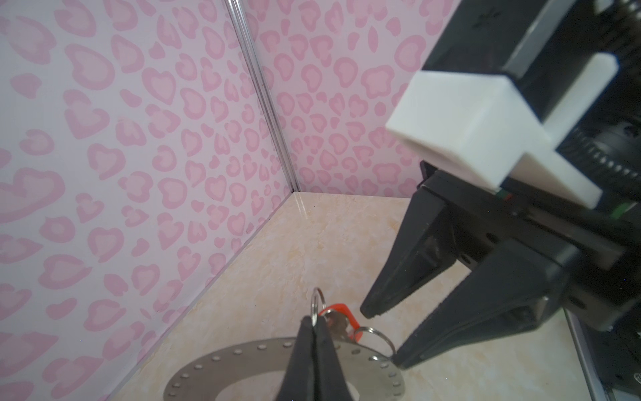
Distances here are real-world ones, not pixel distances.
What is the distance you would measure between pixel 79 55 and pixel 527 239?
66.3 cm

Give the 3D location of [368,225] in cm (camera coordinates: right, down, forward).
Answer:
(16.1, 6.6, 63.3)

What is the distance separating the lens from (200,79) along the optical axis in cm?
60.4

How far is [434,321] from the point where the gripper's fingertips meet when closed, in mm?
62

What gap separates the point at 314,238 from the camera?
0.65 metres

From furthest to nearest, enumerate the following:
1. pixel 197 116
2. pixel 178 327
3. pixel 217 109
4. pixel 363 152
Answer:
pixel 363 152
pixel 217 109
pixel 197 116
pixel 178 327

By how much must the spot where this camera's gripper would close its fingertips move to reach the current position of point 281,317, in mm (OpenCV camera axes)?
(-63, 184, 386)

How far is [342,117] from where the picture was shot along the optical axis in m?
0.71

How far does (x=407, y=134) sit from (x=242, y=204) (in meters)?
0.72

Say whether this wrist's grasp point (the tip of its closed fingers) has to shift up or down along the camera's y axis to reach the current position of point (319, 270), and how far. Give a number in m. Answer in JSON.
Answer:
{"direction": "down", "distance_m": 0.110}

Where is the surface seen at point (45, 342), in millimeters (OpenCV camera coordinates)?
(-463, 231, 389)

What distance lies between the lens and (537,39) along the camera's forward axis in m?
0.05

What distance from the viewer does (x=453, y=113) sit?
0.06 m

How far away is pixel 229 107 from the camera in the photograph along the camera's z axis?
0.68 m

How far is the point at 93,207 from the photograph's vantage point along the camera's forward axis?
436 millimetres

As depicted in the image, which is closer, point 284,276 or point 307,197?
point 284,276

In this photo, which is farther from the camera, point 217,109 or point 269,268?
point 217,109

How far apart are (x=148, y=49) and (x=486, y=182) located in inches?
26.63

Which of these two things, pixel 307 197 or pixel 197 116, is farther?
pixel 307 197

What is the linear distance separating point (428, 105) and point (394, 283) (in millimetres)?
100

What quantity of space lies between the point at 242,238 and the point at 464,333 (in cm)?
69.9

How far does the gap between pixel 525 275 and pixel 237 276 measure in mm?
619

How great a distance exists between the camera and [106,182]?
1.482 feet

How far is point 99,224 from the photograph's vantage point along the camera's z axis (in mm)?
445

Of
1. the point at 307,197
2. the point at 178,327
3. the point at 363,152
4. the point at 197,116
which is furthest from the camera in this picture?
the point at 307,197

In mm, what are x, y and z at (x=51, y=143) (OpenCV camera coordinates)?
(-451, -92, 389)

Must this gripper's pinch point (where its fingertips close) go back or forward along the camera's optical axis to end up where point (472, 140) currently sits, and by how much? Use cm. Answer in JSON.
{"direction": "back", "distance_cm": 3.6}
